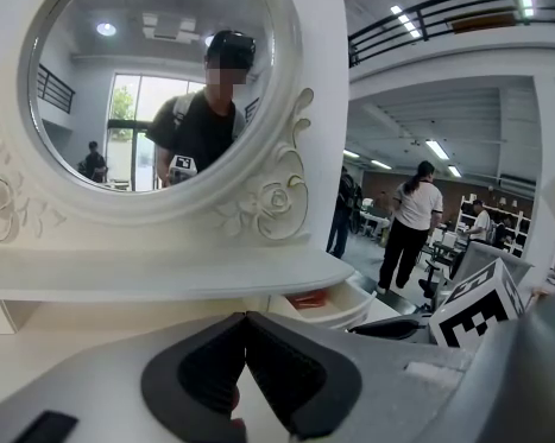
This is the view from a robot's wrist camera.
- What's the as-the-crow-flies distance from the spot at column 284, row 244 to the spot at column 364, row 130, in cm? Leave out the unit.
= 406.8
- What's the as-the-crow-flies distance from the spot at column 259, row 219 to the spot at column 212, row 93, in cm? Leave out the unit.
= 23.8
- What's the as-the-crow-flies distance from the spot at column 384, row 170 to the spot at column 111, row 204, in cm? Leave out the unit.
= 571.7
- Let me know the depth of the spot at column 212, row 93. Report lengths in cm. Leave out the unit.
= 25.1
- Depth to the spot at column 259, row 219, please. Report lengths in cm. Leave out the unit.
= 32.7
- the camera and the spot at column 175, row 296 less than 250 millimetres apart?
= yes
